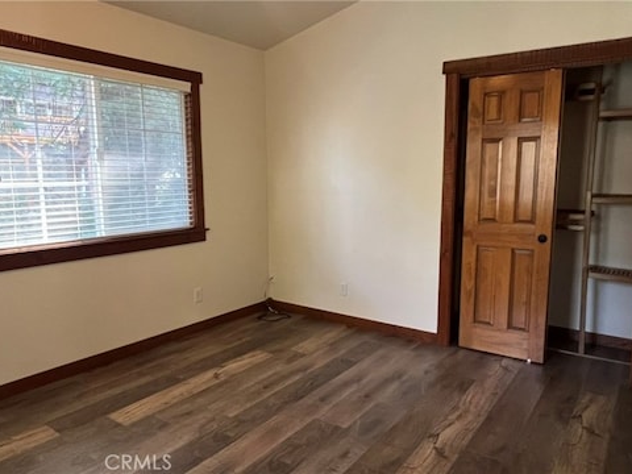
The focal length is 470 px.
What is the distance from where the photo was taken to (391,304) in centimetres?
404

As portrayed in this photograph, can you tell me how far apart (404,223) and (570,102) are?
1568 millimetres

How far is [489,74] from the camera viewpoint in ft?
11.1

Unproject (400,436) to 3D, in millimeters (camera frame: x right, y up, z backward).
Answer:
(455, -1065, -2513)

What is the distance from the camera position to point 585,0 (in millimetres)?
2951

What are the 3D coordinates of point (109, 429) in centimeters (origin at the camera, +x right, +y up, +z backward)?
(-112, -105, -261)

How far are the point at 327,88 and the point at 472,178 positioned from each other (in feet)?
4.99

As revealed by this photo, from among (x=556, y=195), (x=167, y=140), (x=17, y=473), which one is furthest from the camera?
(x=167, y=140)

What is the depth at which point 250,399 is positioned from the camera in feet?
9.65

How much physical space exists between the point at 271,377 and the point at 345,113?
7.41 feet

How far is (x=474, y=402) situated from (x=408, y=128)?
2081 millimetres

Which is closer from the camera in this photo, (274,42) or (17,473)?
(17,473)

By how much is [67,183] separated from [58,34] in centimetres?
93

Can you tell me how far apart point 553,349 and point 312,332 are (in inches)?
77.0

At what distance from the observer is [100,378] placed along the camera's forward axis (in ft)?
10.7

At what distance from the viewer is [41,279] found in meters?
3.07

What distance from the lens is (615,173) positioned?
139 inches

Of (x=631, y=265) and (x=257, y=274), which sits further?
(x=257, y=274)

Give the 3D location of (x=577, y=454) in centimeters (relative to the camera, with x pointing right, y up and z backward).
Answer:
(130, -108, -231)

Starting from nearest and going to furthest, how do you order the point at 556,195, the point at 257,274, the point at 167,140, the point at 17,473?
the point at 17,473, the point at 556,195, the point at 167,140, the point at 257,274

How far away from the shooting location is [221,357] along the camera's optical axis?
3.61 meters

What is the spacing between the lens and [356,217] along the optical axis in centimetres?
415

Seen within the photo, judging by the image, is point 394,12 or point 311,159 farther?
point 311,159
